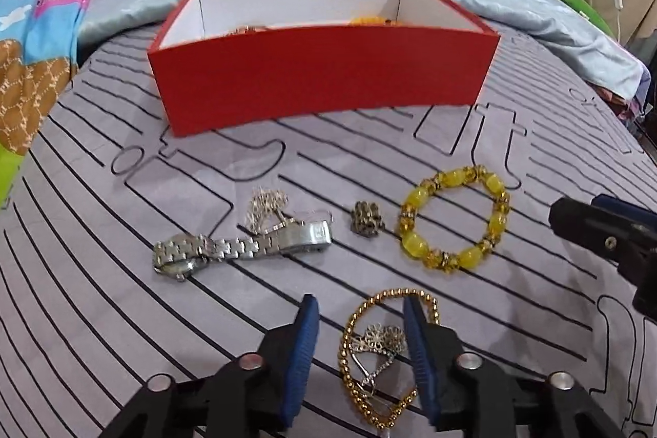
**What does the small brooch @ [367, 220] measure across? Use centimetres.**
roughly 1.5 centimetres

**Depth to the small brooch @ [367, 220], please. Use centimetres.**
roughly 15.1 centimetres

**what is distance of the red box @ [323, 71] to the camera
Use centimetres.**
roughly 17.5 centimetres

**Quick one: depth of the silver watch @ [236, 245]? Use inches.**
roughly 5.7 inches

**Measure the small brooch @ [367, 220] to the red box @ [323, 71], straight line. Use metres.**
roughly 0.096 metres

